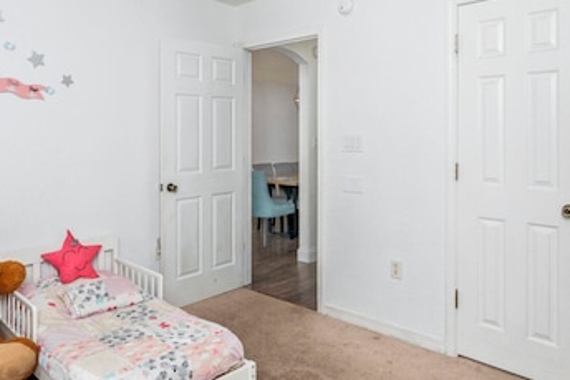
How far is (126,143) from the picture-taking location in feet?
10.6

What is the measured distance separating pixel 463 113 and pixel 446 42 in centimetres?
43

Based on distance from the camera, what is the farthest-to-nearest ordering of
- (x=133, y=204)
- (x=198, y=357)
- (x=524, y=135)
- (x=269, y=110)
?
(x=269, y=110) > (x=133, y=204) > (x=524, y=135) > (x=198, y=357)

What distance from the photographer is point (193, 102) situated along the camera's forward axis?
138 inches

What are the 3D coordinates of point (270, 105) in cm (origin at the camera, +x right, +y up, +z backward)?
(-23, 133, -698)

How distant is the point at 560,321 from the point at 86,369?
2283 mm

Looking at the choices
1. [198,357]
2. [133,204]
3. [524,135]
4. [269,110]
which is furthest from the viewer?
[269,110]

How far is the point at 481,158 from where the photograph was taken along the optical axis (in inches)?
105

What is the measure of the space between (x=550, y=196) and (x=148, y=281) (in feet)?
7.72

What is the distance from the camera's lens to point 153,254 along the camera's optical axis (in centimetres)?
346

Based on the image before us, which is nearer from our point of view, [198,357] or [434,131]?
[198,357]

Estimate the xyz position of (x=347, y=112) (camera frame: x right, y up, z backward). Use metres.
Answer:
(0.43, 0.56, -3.20)

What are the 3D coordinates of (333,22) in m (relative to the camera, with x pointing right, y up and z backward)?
(0.35, 1.22, -3.21)

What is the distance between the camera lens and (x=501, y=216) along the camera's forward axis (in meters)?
2.63

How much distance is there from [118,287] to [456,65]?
2.36 m

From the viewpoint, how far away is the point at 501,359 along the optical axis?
273cm

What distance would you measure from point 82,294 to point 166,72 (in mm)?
1652

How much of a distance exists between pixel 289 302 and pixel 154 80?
2.01 meters

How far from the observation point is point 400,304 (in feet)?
10.1

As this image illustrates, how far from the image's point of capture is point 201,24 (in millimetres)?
3611

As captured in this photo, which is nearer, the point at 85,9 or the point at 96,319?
the point at 96,319

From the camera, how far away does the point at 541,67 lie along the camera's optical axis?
7.87 ft

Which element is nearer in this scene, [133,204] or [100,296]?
[100,296]
